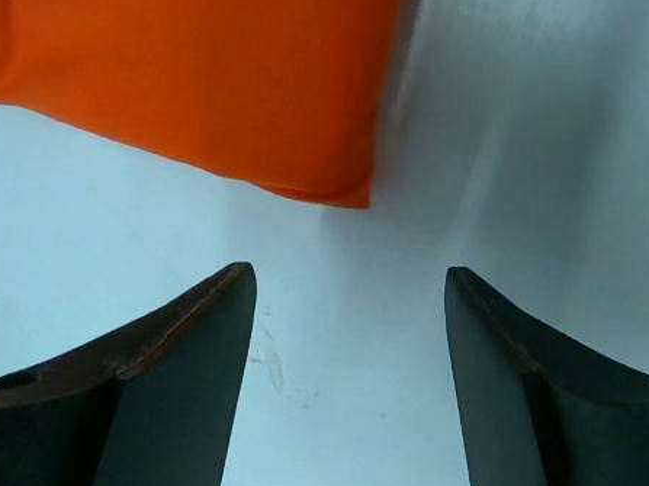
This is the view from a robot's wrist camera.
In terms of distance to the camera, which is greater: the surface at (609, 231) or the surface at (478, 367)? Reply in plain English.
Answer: Checking the surface at (609, 231) against the surface at (478, 367), the farther from the camera turns out to be the surface at (609, 231).
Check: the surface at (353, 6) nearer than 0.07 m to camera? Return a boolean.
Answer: false
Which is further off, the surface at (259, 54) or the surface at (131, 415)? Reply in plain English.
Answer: Of the surface at (259, 54) and the surface at (131, 415), the one farther from the camera is the surface at (259, 54).
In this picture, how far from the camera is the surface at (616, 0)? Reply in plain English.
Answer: Measured from the camera, the surface at (616, 0) is 0.120 m away.
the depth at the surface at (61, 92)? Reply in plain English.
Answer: From the viewpoint of this photo, the surface at (61, 92) is 0.190 m away.
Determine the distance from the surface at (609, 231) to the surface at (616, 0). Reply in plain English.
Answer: The direct distance between the surface at (609, 231) and the surface at (616, 0) works out to 0.057 m.
